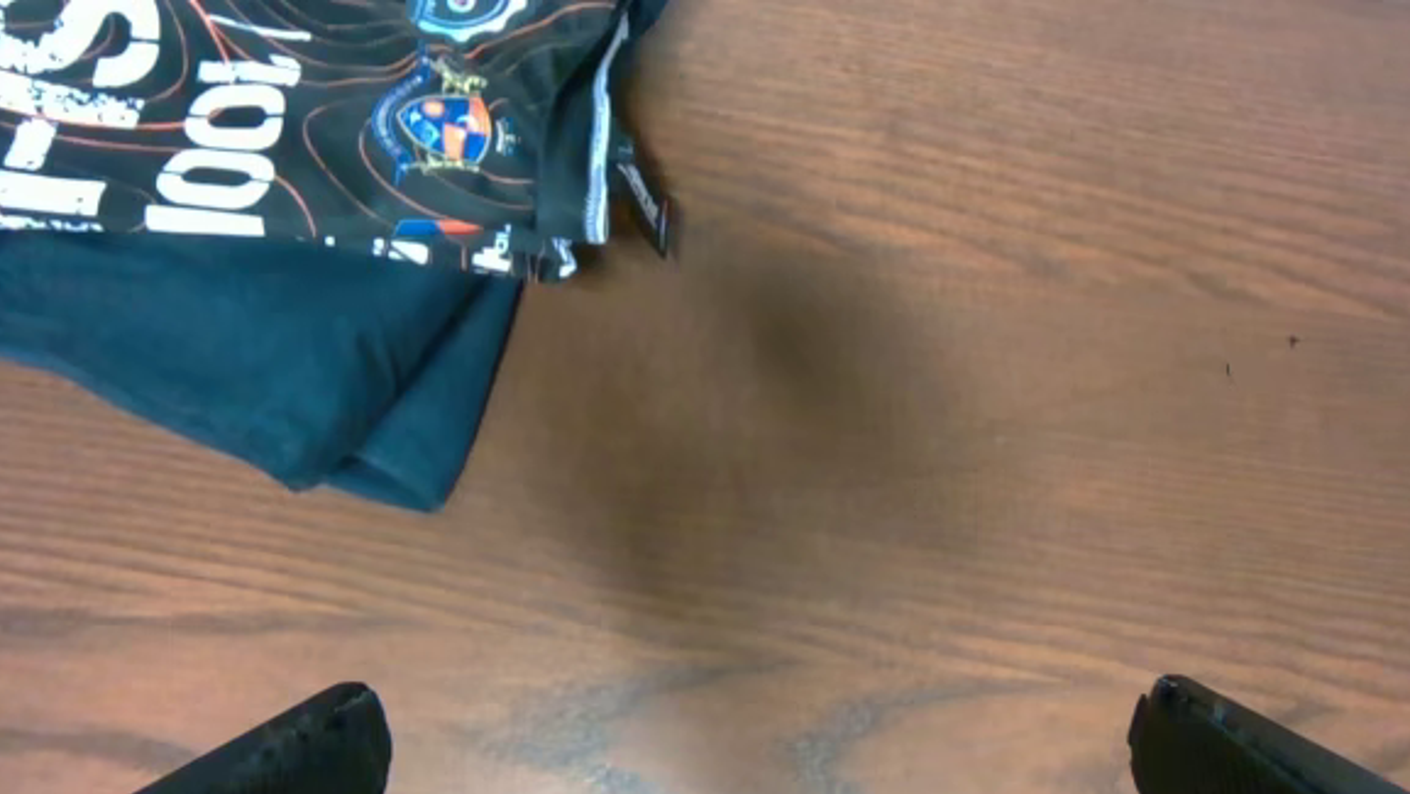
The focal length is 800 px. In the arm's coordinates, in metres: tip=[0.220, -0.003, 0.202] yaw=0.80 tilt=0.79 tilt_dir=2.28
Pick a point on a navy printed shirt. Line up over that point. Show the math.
Navy printed shirt: at (245, 221)
Where the gripper would land: (706, 713)
Error right in the image ~ -0.150 m
Error up in the image ~ 0.143 m
Image right, in the arm's axes = (cos(yaw), sin(yaw)) = (cos(0.80), sin(0.80)) = (0.697, 0.717)
Image up, in the arm's axes = (-sin(yaw), cos(yaw)) = (-0.717, 0.697)
Move = error right * image right + error up * image up = -0.150 * (0.697, 0.717) + 0.143 * (-0.717, 0.697) = (-0.207, -0.008) m
Goal = tip + move = (0.220, -0.003) + (-0.207, -0.008) = (0.013, -0.011) m
Length of the move = sqrt((-0.207)**2 + (-0.008)**2) = 0.207 m
Lined up already (within 0.02 m)? 0.207 >= 0.02, so no
